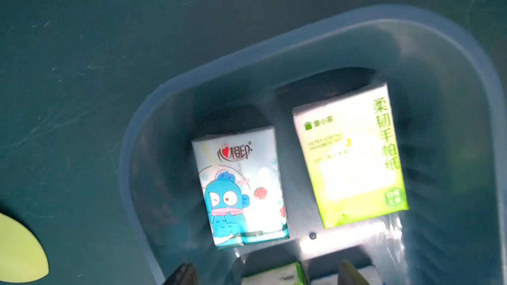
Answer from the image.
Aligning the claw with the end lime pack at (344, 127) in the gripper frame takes 46 millimetres right and 43 millimetres up.
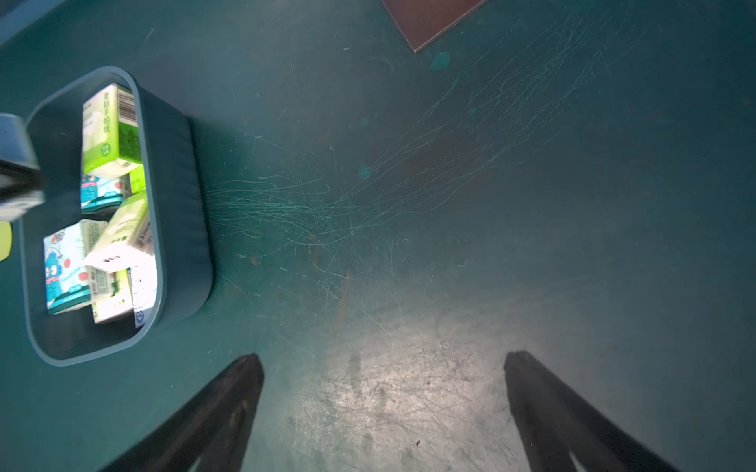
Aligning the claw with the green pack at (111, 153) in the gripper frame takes 255 millimetres left and 32 millimetres up.
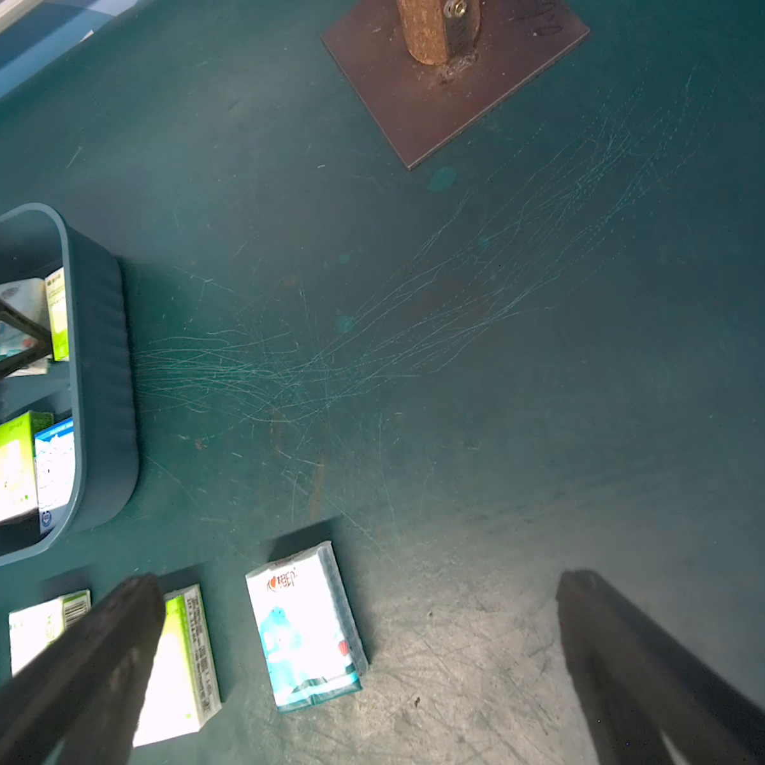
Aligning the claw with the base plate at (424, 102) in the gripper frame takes 53 millimetres right and 108 millimetres up.
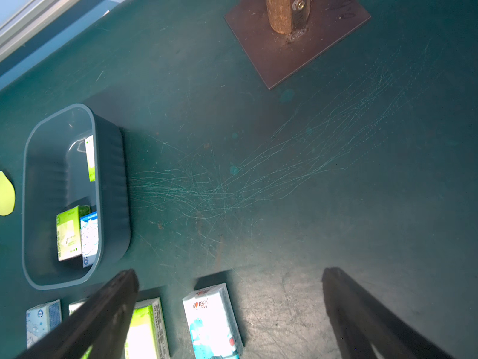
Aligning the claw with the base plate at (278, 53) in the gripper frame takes 73 millimetres right and 100 millimetres up.
